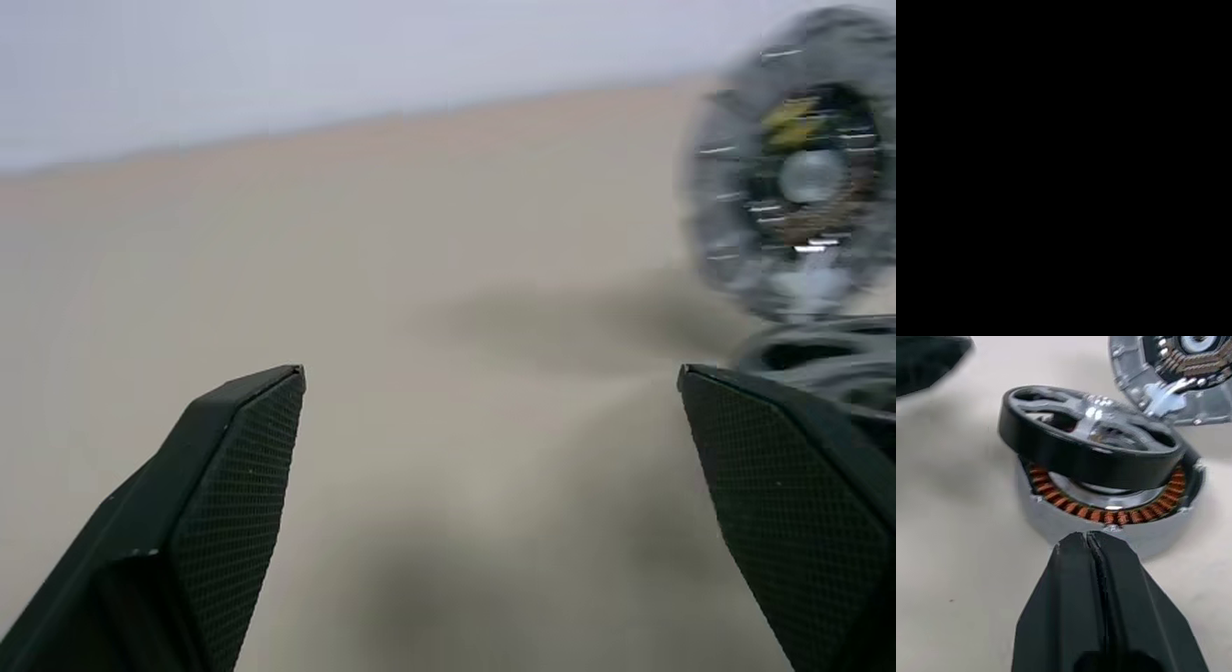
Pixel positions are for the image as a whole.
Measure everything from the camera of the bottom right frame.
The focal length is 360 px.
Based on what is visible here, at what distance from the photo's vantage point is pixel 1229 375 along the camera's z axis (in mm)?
183

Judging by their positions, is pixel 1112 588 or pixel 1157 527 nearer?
pixel 1112 588

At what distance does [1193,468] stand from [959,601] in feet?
0.406

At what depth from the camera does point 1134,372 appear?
201 mm

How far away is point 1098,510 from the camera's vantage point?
15.7 centimetres

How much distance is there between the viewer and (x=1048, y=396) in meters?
0.184

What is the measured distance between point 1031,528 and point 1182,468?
3.11 inches

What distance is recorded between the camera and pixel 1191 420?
0.195 meters

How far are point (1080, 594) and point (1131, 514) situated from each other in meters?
0.093

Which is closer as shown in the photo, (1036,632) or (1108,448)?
(1036,632)

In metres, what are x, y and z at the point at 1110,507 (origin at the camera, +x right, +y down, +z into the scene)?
(0.020, 0.001, 0.159)

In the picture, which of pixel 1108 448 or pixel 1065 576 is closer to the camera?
pixel 1065 576

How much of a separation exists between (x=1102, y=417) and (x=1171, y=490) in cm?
5.2

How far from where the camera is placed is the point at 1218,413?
18.8cm

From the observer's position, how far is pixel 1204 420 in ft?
0.629

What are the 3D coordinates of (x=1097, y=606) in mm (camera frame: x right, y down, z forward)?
(6, 19, 67)

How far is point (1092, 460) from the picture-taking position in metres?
0.138
